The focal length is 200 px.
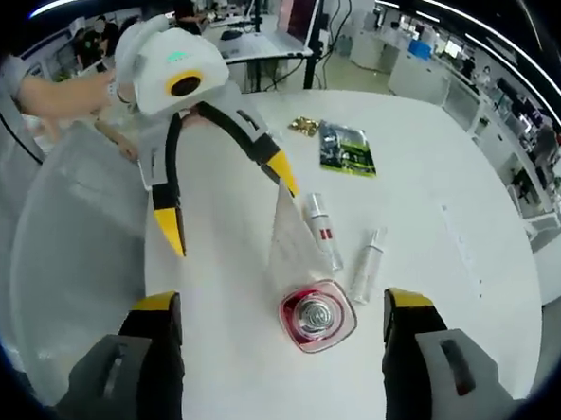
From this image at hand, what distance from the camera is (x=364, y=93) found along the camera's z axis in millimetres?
578

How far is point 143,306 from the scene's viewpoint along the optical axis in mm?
76

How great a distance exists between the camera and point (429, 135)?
0.491 meters

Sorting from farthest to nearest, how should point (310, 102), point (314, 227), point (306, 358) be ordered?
point (310, 102) > point (314, 227) > point (306, 358)

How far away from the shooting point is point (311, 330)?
3.72 inches

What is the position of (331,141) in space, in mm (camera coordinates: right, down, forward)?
(110, -149, 411)

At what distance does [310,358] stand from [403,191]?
34.8 centimetres

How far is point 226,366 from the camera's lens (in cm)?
19.5

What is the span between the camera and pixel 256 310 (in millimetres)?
239

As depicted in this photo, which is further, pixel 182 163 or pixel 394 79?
pixel 394 79

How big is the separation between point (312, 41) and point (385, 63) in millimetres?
3207

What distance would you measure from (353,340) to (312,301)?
0.191 meters

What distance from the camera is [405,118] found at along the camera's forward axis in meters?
0.521

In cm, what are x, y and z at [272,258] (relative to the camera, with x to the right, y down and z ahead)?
(-0.7, 4.3, 17.3)

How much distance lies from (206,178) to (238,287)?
0.662 ft

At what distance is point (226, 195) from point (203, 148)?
0.460ft

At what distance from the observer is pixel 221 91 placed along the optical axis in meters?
0.153

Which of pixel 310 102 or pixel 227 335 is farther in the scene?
pixel 310 102

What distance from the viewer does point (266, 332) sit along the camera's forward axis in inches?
8.86

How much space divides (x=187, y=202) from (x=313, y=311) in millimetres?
288

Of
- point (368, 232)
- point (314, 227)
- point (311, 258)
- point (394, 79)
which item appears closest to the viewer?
point (311, 258)

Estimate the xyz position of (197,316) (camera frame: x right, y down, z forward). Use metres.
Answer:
(-0.112, 0.144, 0.228)
